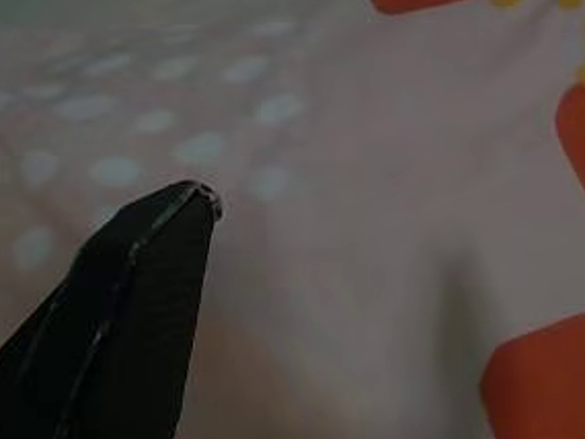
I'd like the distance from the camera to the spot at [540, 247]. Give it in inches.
8.9in, roughly.
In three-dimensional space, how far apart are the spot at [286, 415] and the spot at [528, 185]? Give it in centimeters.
It comes to 9.0cm.
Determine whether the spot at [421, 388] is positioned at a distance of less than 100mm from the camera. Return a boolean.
False
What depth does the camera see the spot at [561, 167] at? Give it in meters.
The camera is 0.234m from the spot at [561, 167].
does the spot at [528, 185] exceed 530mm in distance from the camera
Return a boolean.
False
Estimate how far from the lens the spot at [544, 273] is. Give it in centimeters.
The camera is 22.2cm from the spot at [544, 273].
